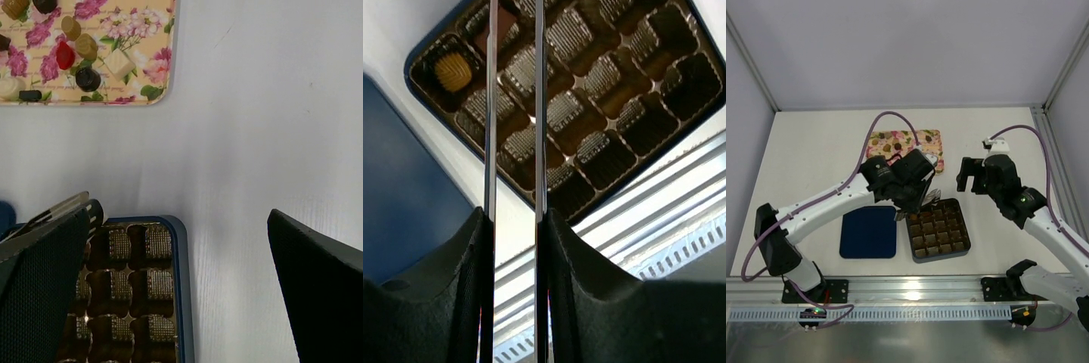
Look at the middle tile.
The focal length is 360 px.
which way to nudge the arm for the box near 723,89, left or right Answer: Confirmed: right.
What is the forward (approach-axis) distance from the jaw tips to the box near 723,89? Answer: About 14.2 centimeters along the axis.
